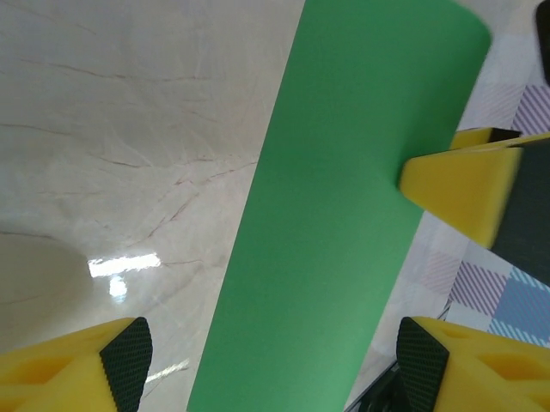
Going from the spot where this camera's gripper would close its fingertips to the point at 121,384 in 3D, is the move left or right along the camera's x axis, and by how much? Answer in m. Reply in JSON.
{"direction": "left", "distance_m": 0.035}

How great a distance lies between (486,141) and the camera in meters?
0.184

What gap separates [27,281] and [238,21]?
96mm

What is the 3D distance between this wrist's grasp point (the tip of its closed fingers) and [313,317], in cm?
5.3

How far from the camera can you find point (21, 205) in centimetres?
7.9

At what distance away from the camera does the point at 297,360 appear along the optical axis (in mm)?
146

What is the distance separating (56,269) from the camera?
0.089 m

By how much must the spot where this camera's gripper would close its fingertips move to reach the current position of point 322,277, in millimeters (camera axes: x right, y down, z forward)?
(21, -6, 45)

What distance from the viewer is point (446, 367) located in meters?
0.069

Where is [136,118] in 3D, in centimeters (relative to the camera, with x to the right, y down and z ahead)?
(-3.7, -2.5, 9.2)

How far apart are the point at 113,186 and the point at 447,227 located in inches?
17.68

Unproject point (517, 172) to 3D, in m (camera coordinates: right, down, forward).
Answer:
(0.077, -0.011, 0.104)

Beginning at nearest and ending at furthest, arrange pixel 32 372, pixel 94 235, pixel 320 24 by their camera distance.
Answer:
pixel 32 372 → pixel 94 235 → pixel 320 24

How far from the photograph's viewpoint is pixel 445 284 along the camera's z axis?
0.584m

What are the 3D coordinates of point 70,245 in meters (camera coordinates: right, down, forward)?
(-0.054, 0.010, 0.090)

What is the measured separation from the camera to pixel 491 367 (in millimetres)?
72

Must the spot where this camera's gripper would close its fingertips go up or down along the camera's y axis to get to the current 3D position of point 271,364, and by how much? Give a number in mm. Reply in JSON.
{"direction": "down", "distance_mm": 33}

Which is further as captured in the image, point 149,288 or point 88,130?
point 149,288

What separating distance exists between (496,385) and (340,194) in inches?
3.27

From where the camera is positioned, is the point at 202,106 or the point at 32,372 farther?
the point at 202,106

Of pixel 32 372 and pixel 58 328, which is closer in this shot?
pixel 32 372

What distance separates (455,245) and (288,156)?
1.623ft

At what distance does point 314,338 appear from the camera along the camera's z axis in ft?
0.474

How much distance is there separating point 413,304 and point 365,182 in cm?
36.8

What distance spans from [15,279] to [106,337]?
2.9 cm

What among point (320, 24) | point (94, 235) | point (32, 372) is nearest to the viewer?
point (32, 372)

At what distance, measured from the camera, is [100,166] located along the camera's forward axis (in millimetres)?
89
